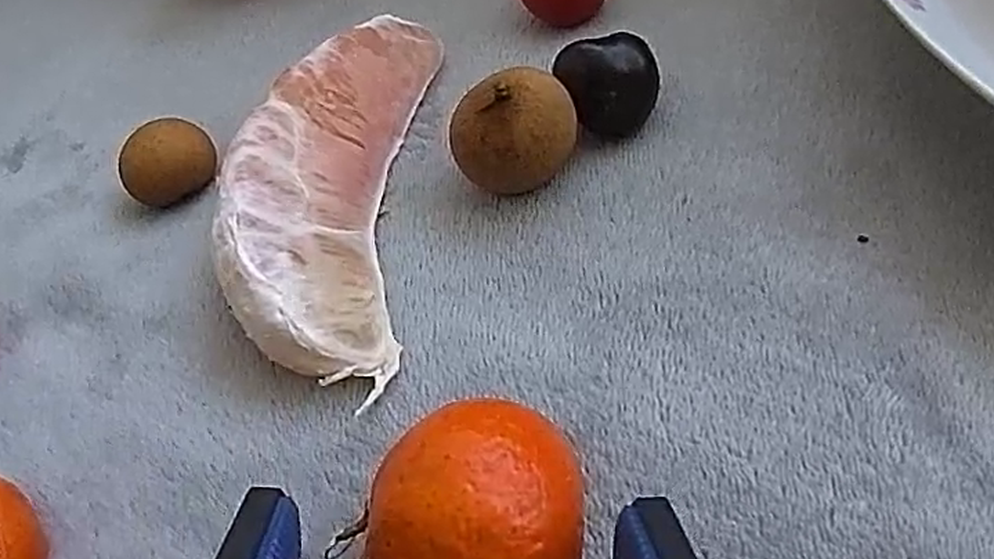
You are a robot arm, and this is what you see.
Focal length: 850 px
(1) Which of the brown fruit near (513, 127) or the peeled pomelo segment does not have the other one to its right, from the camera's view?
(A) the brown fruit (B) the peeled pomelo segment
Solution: (A) the brown fruit
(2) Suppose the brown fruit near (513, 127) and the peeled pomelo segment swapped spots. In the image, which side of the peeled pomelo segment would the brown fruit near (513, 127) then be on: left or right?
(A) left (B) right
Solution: (A) left
